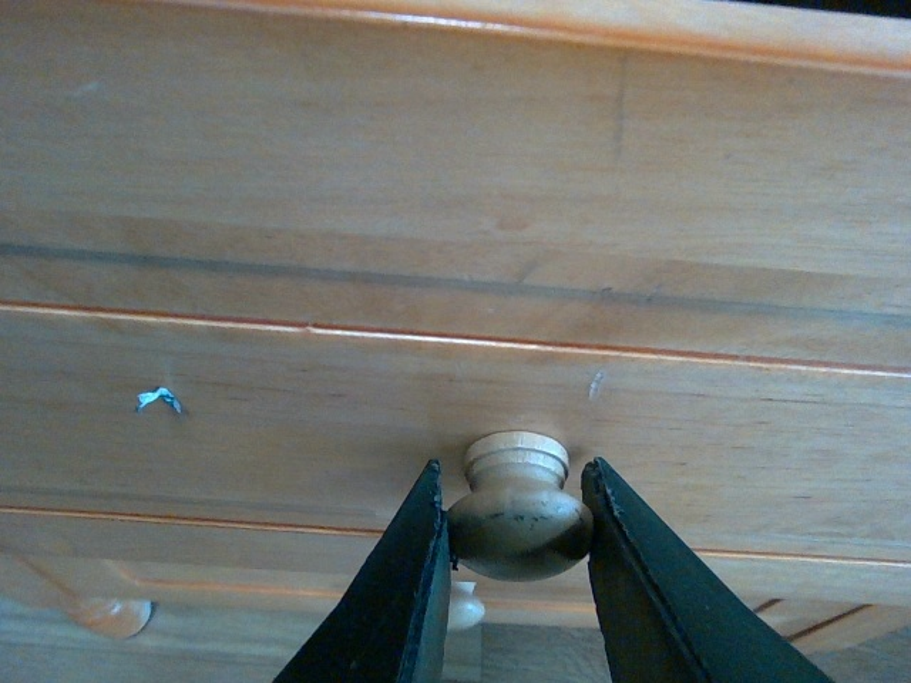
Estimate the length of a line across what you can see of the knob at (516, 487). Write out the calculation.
True size ~ 2.4 cm
Edges: (510, 431), (527, 581)
Size in the image = sqrt((527 - 510)**2 + (581 - 431)**2) = 151 px
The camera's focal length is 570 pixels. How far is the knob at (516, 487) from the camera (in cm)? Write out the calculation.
Depth = focal length * true size / size in the image = 570 * 2.4 / 151 = 9.1 cm
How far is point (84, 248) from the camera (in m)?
0.07
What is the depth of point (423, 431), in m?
0.10
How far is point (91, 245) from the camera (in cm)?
6.9
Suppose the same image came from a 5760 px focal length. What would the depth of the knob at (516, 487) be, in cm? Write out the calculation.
Depth = focal length * true size / size in the image = 5760 * 2.4 / 151 = 91.5 cm
